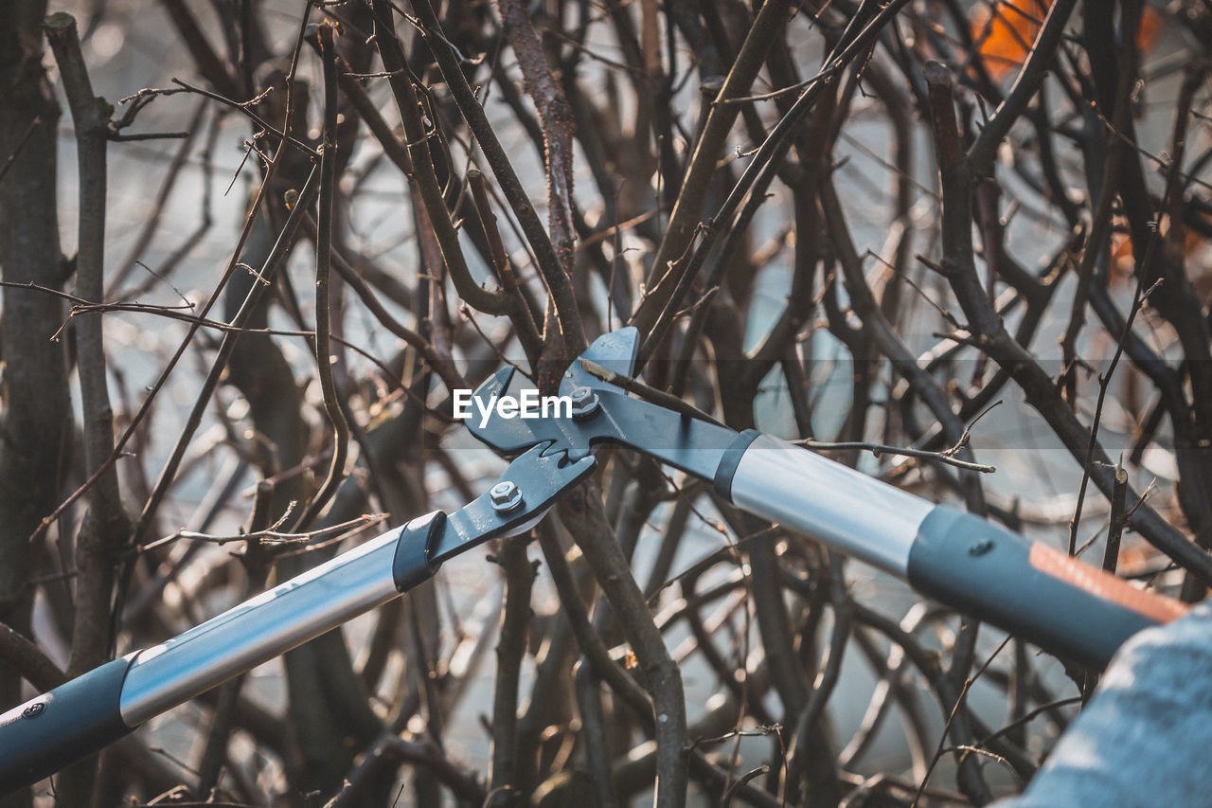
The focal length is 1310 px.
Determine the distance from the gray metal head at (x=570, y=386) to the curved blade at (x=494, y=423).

approximately 1.7 in

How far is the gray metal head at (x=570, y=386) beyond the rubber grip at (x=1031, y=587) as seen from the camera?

approximately 6.2 in

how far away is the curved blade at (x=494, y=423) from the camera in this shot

approximately 26.5 in

